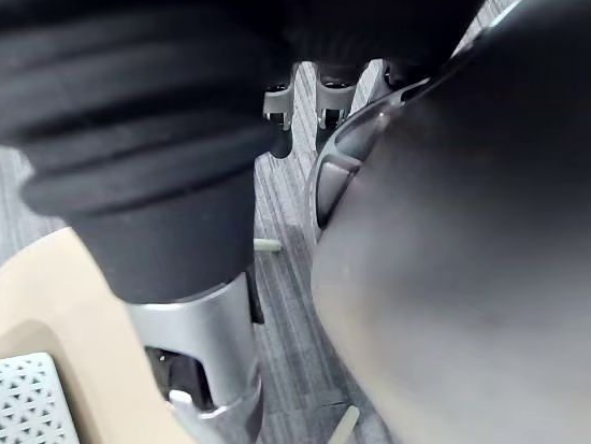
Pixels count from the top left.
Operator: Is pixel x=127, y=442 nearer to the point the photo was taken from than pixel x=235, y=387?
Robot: nope
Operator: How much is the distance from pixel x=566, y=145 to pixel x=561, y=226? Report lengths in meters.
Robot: 0.014
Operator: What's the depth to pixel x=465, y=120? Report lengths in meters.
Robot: 0.067
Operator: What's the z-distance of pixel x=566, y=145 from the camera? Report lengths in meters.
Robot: 0.058
